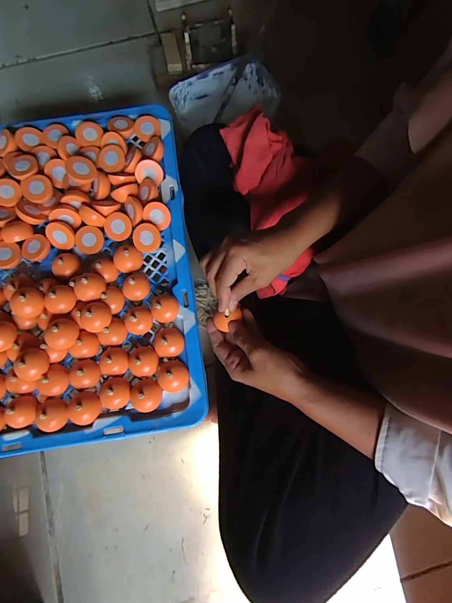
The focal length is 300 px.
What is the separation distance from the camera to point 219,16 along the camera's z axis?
2.638ft

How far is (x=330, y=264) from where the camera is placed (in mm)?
365

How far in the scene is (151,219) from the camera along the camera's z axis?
1.388 feet

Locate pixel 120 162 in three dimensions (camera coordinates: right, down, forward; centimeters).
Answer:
(-15.0, -20.0, 43.5)

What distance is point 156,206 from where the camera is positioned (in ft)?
1.357

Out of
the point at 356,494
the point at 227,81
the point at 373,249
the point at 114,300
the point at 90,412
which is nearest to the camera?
the point at 373,249

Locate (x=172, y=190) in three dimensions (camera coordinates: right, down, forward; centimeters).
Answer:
(-7.8, -16.4, 44.5)

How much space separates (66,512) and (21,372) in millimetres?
294

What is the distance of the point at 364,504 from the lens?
312 mm

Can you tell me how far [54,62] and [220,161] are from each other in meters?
0.608

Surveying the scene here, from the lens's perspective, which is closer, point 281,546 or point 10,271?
point 281,546

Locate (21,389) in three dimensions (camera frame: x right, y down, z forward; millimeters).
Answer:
(-255, 111, 379)

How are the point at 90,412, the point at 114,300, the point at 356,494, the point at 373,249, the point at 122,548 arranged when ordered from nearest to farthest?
the point at 373,249 < the point at 356,494 < the point at 90,412 < the point at 114,300 < the point at 122,548

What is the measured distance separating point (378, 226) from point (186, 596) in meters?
0.594

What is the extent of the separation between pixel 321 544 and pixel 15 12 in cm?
121.5

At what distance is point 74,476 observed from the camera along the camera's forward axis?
0.505 meters

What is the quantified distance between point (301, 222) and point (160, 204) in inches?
7.61

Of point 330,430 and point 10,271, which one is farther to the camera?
point 10,271

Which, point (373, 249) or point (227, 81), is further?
point (227, 81)

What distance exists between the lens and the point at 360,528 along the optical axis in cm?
30.8

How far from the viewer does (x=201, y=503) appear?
0.491 metres

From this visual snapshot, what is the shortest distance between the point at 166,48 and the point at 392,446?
2.701 feet

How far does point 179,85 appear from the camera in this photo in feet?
1.959
